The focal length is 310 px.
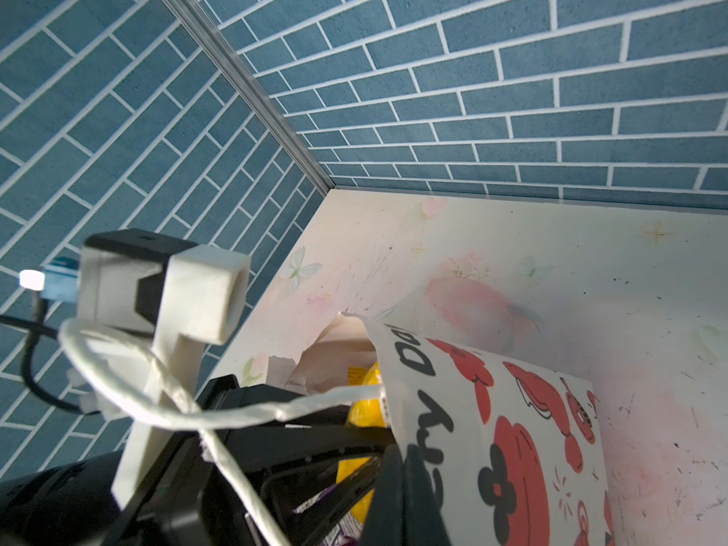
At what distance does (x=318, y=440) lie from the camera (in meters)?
0.12

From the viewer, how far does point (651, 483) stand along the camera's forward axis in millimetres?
246

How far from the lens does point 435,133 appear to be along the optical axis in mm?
497

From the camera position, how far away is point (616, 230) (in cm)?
37.4

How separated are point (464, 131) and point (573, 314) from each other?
292 mm

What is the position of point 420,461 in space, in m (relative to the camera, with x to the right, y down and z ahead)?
(0.016, 0.048, 0.081)

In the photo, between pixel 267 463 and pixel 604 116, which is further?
pixel 604 116

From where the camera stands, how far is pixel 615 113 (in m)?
0.32

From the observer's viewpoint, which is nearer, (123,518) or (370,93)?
(123,518)

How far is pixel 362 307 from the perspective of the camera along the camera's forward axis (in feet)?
1.76

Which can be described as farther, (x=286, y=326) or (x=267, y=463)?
(x=286, y=326)

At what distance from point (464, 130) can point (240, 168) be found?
0.47 meters

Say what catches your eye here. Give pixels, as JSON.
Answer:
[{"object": "crinkly yellow snack packet", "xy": [369, 406]}, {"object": "white cord handle", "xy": [168, 392]}]

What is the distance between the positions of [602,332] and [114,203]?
29.08 inches

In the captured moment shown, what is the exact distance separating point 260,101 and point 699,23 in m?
0.67

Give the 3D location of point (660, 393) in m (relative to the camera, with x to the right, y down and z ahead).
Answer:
(0.300, 0.113, 0.272)

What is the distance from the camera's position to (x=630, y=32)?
10.67 inches

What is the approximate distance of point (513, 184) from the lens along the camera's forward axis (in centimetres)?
48.8
